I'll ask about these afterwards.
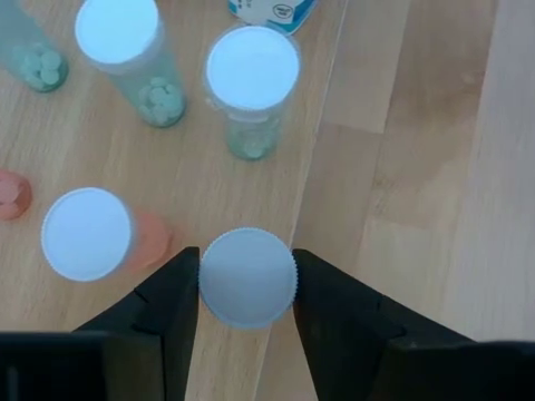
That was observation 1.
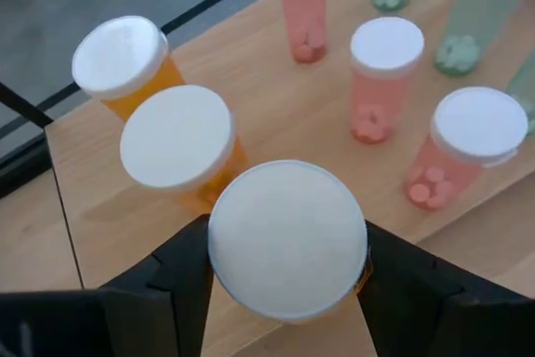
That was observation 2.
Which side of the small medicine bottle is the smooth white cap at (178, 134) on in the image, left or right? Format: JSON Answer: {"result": "left"}
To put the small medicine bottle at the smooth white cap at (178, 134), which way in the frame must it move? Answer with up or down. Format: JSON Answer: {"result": "down"}
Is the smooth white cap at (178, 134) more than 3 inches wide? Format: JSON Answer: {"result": false}
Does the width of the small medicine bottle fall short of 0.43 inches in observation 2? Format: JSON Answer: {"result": false}
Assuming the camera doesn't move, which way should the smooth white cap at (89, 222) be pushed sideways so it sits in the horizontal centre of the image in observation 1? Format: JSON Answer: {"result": "right"}
